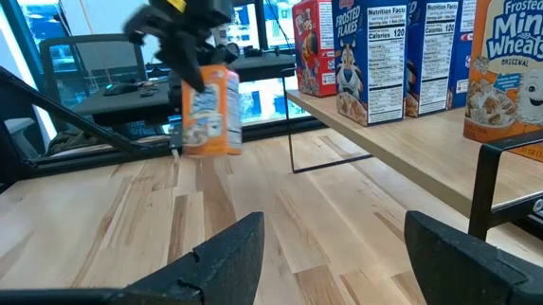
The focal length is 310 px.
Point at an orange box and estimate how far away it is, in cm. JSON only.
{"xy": [211, 107], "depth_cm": 43.0}
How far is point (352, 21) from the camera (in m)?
0.27
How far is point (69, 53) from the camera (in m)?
1.55
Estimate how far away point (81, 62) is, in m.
1.58
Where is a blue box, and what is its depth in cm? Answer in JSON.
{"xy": [370, 22], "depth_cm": 25.1}
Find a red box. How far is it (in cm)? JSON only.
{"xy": [315, 33], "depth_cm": 40.3}
